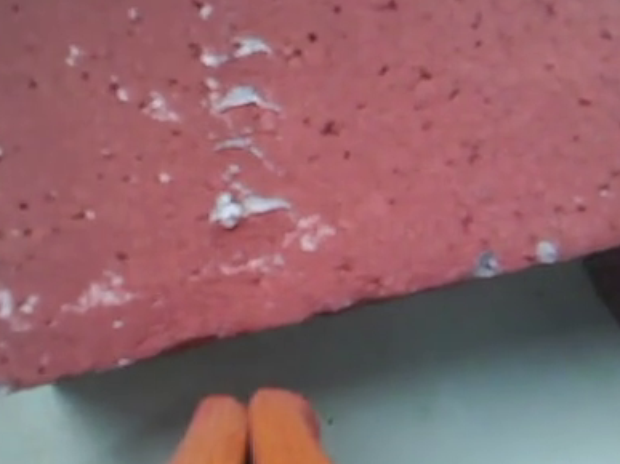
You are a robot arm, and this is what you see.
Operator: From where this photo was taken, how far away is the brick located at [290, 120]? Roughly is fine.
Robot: approximately 5 inches
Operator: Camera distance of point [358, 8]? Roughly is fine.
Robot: approximately 5 inches
